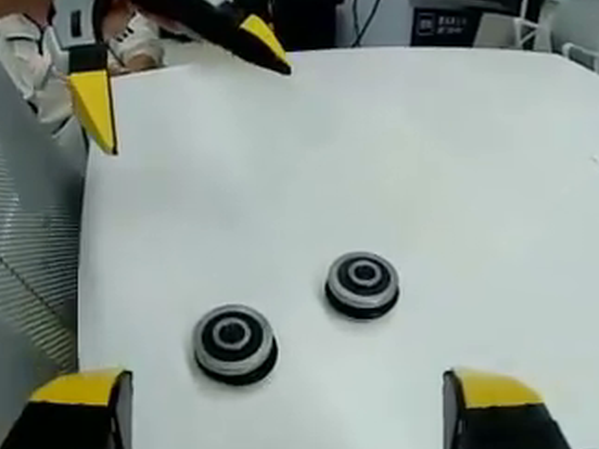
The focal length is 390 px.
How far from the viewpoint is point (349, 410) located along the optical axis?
0.594ft

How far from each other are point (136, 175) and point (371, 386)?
0.875 ft

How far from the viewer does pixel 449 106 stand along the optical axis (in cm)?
48.9

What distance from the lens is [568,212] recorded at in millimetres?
315

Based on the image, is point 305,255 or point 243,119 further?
point 243,119

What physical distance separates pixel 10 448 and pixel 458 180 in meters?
0.369

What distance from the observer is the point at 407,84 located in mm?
545

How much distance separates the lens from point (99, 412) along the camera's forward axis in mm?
79

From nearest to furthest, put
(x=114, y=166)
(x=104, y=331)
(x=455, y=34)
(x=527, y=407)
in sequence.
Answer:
1. (x=527, y=407)
2. (x=104, y=331)
3. (x=114, y=166)
4. (x=455, y=34)

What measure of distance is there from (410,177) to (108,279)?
26.5 cm

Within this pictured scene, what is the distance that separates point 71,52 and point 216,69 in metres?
0.396

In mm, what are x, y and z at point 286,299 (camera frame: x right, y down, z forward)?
(-8, 46, 236)

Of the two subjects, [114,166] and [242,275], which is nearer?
[242,275]

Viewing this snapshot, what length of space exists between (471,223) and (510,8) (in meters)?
2.419

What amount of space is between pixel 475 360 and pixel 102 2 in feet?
1.084

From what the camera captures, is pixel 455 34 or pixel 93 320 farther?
pixel 455 34

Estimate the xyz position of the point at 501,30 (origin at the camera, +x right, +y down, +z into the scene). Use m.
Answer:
(1.254, -1.140, 1.950)

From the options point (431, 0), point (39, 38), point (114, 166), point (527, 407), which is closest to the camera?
point (527, 407)

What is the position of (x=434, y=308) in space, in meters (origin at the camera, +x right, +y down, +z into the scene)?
(0.085, 0.053, 0.232)

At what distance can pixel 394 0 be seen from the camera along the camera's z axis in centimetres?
184.0

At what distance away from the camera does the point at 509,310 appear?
9.05 inches

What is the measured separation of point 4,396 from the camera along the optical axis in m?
0.157

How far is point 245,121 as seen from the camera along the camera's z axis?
425 mm
